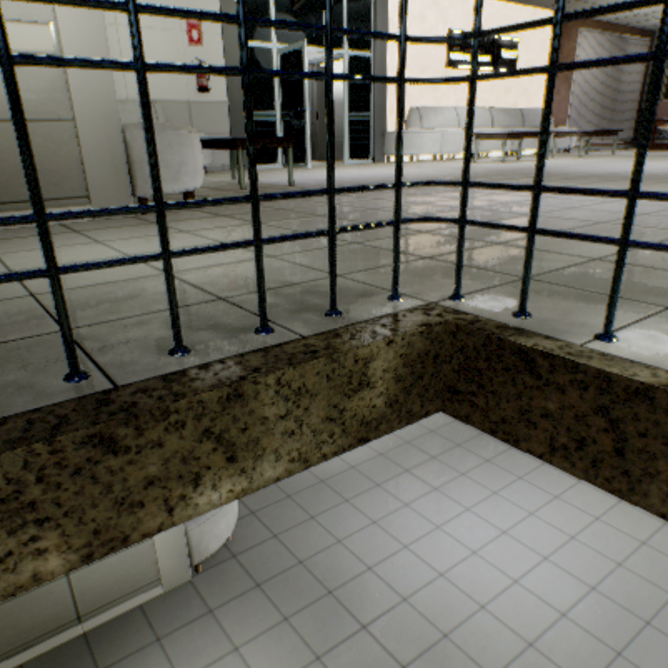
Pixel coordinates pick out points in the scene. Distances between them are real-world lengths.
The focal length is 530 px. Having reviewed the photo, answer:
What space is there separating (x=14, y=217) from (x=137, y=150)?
10.2ft

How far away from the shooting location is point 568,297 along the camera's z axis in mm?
1766

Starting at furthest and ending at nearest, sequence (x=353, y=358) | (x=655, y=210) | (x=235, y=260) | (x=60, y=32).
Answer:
(x=655, y=210)
(x=60, y=32)
(x=235, y=260)
(x=353, y=358)

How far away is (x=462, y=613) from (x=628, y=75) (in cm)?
1731

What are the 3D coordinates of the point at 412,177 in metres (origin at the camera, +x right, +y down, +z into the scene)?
(1.03, -2.06, 7.24)

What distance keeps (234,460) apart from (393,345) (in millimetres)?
528

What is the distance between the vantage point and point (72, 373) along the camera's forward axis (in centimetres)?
120

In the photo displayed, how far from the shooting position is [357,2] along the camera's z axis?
34.4 feet

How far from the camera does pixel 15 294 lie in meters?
1.94

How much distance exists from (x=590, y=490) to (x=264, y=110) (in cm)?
813

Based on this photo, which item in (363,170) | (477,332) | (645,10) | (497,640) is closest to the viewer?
(477,332)

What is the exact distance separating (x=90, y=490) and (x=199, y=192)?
516 centimetres

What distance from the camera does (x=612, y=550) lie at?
17.9 feet

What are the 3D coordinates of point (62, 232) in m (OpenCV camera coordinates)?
(-1.68, -0.62, 3.31)

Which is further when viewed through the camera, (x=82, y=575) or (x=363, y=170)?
(x=363, y=170)

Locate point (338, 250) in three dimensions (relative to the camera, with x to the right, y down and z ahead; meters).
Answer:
(0.02, -0.39, 2.59)

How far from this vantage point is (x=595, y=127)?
53.0 ft

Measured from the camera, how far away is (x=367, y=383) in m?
1.43

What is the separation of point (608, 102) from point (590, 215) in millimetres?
15399

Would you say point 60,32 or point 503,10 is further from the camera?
point 503,10

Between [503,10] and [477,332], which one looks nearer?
[477,332]

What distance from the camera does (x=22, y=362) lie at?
4.31ft

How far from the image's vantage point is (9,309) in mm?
1757
